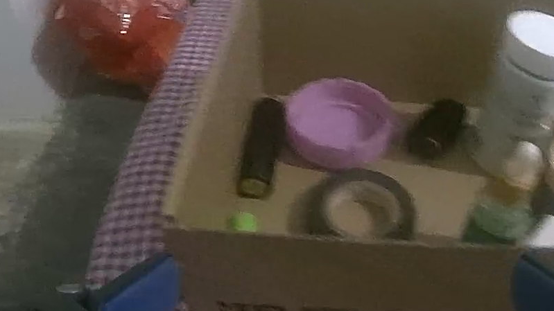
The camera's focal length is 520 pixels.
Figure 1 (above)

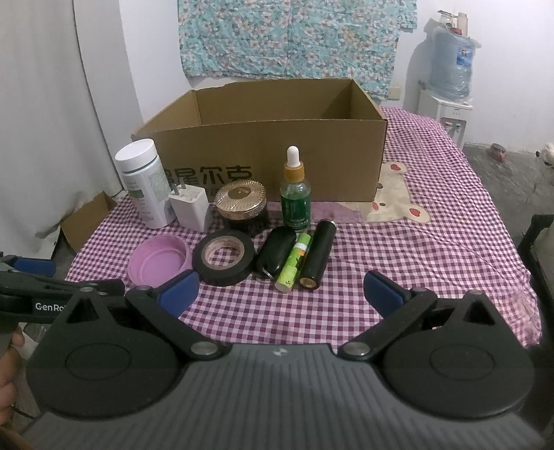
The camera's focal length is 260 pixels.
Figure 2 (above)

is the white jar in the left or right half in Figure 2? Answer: Left.
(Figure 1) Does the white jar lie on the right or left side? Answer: Right.
